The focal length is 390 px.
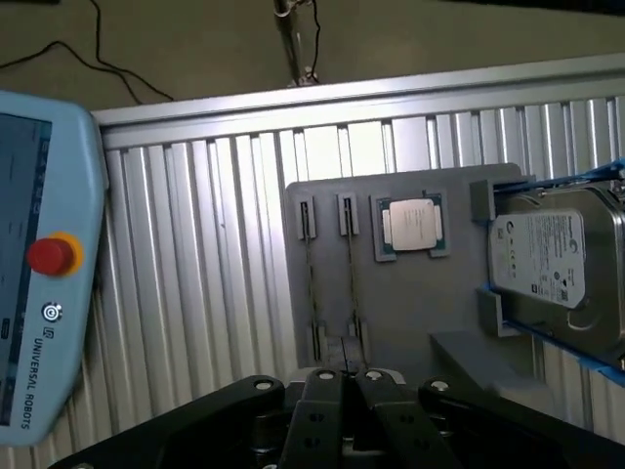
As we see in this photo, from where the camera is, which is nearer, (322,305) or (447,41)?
(322,305)

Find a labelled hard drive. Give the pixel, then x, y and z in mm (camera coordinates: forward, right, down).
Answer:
[557, 265], at (240, 155, 17)

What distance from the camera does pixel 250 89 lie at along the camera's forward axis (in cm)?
118.8

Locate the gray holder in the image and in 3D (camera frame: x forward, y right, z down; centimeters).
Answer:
(410, 304), at (34.1, 8.8, 5.8)

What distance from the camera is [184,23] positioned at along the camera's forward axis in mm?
1193

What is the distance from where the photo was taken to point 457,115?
0.34 metres

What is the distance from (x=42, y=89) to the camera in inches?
47.79

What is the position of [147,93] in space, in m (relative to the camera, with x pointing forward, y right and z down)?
(1.195, -0.514, -0.456)

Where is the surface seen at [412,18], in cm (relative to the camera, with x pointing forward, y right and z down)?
(117.4, 31.0, -68.1)

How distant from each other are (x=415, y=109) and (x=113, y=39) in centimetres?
123.2

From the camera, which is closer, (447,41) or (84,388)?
(84,388)

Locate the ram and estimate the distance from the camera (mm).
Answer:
(353,283), 338 mm

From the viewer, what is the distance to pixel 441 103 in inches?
13.50

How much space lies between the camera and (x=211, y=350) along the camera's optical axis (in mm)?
355

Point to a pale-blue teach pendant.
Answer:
[39, 176]

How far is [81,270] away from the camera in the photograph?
1.037ft

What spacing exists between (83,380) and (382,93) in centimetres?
38.4

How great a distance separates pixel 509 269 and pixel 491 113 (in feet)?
0.47

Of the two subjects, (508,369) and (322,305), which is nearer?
(508,369)

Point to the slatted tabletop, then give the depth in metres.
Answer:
(196, 283), 0.354 metres

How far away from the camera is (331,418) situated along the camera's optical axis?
8.6 centimetres

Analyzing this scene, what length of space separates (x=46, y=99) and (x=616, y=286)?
0.42 metres

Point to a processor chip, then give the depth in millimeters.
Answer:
(410,223), 325 millimeters
